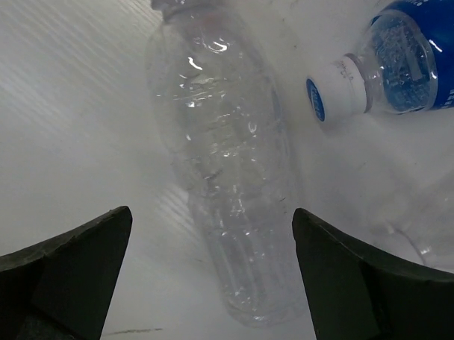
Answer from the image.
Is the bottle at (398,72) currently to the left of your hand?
no

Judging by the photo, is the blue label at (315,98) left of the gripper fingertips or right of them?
right

